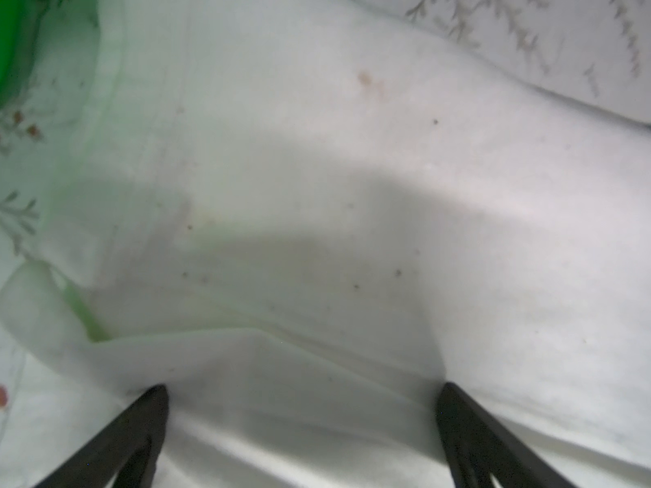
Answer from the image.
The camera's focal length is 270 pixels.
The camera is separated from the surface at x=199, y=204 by 92 millimetres.
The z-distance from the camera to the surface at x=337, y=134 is 96 millimetres.
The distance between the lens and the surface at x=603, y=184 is 105 millimetres.
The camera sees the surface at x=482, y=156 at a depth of 100 millimetres.
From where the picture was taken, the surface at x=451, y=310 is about 103 millimetres away.
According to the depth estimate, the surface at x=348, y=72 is 95 millimetres from the camera.
